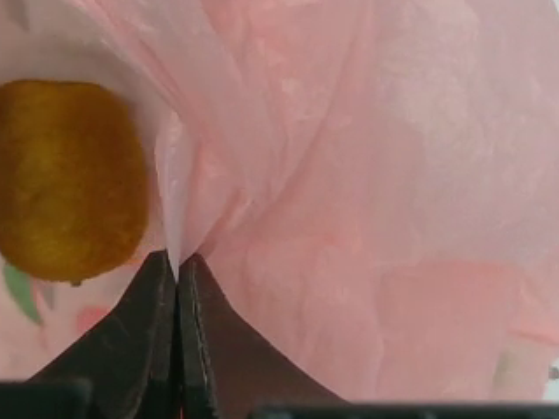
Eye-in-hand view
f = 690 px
Q1. Can you tell how far pixel [21, 193] is from the camera? No need to be exact.
A1. 8 in

Q2. Can you tell how far pixel [472, 16] is from the camera? No need to be exact.
A2. 9 in

Q3. Can you tell how far pixel [44, 56] is from the camera? No need to be exact.
A3. 9 in

Q4. Can you tell how far pixel [267, 365] is from the camera? No need to be exact.
A4. 3 in

Q5. Can you tell how far pixel [191, 263] is from the camera? No need to be exact.
A5. 5 in

Q6. Can you tell how far pixel [477, 318] is from the camera? No need to be exact.
A6. 9 in

Q7. the depth at pixel [107, 184]? No need to be exact.
A7. 8 in

Q8. How far apart, point to point, are pixel [472, 16] and pixel [267, 365]? No need to be exact.
A8. 6 in

